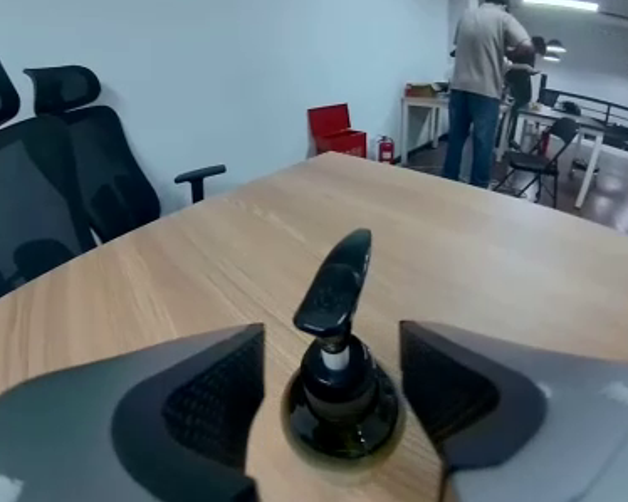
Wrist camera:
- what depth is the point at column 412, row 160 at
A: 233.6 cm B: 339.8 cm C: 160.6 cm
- A
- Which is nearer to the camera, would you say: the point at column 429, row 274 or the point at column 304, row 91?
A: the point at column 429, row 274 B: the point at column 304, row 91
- A
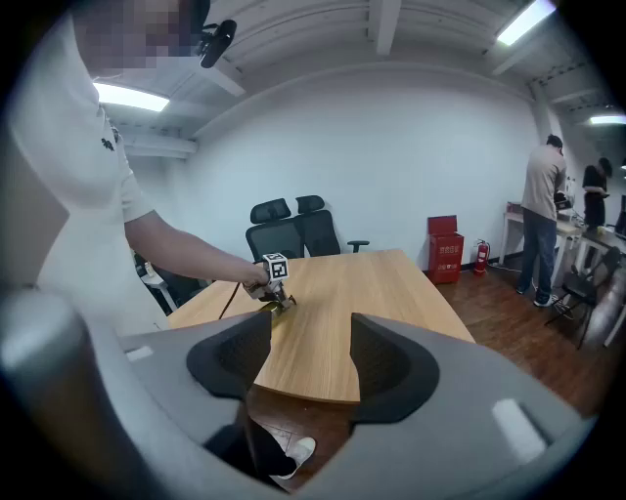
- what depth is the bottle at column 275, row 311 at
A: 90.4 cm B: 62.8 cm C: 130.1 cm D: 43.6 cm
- D
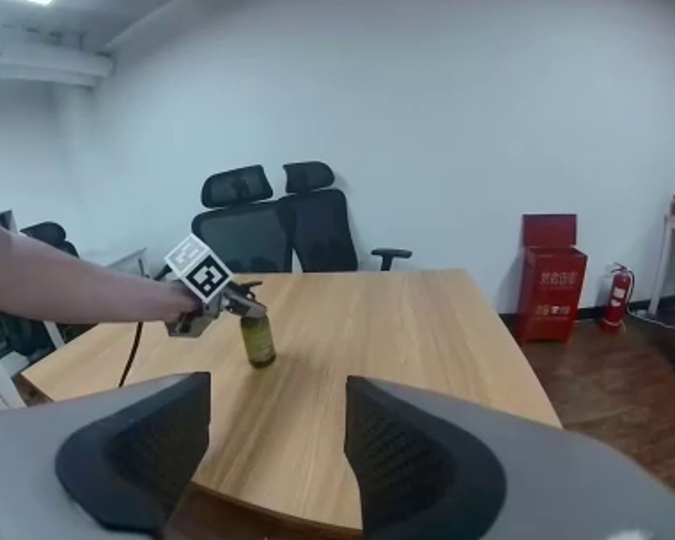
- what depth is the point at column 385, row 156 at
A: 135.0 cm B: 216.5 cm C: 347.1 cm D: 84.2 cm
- A
